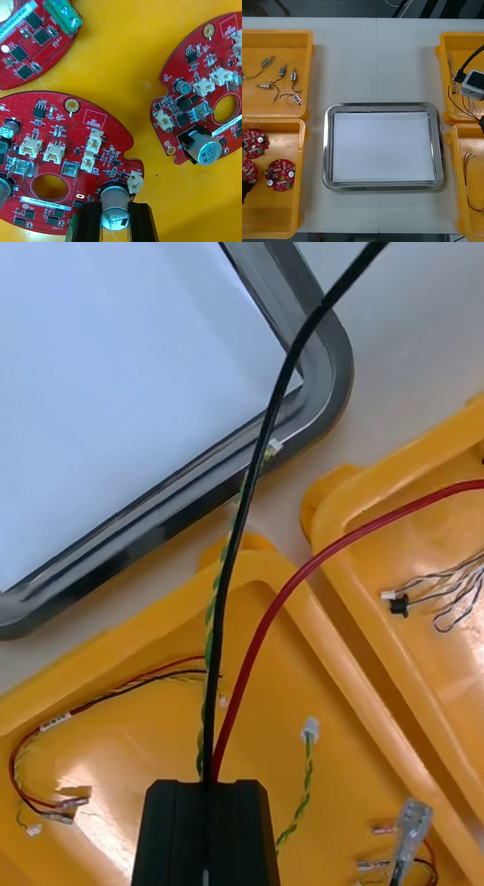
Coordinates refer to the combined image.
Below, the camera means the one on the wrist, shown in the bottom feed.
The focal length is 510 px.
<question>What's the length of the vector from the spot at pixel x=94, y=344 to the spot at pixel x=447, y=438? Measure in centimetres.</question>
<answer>17.9</answer>
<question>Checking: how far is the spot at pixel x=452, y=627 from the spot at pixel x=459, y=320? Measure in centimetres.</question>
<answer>17.6</answer>
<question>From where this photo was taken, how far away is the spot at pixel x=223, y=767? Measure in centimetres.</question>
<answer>34.0</answer>
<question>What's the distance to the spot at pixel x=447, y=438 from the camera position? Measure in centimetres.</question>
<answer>22.2</answer>
